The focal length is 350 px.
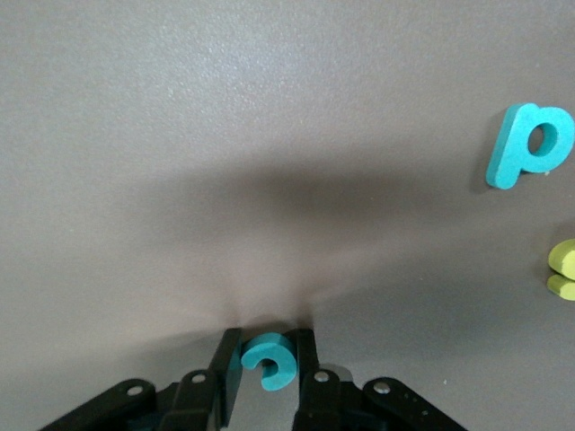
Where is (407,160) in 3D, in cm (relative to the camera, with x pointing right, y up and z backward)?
(4.5, 2.3, -13.4)

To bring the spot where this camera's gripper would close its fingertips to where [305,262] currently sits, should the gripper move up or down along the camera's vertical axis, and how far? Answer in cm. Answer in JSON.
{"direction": "up", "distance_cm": 4.4}

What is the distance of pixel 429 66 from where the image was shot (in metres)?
0.126

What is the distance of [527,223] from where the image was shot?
0.140 metres

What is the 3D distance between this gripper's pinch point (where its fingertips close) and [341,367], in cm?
3.5

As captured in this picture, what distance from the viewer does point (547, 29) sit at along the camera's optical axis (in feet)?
0.403

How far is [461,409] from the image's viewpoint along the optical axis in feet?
0.534

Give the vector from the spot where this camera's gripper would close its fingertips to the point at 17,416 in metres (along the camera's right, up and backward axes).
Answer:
(-0.119, -0.031, 0.000)

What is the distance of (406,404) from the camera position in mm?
102

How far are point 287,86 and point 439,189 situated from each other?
0.232 feet

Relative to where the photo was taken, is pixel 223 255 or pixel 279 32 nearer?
pixel 279 32

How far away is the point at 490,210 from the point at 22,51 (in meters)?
0.187

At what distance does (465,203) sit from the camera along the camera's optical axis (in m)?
0.138

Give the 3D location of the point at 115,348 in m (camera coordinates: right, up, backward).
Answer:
(-0.079, -0.058, -0.155)

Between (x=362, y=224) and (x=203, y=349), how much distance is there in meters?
0.089

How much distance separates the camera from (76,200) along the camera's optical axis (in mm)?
139

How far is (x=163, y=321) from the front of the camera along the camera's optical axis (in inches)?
5.98

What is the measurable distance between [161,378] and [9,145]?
4.56 inches

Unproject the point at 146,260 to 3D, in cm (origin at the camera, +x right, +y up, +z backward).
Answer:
(-6.0, -1.7, -14.5)

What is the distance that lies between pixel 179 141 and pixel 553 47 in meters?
0.141

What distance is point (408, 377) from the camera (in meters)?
0.158

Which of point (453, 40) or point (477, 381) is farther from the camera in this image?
point (477, 381)

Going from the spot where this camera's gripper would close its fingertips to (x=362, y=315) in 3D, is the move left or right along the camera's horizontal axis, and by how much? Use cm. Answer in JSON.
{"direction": "right", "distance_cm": 4.2}
